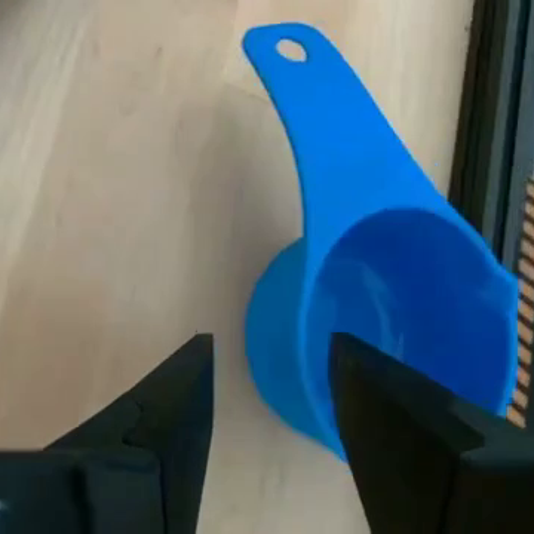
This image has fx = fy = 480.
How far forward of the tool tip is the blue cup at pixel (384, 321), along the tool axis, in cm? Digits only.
5.5
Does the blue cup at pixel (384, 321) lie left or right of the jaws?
right
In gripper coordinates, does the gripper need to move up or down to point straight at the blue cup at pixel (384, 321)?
down
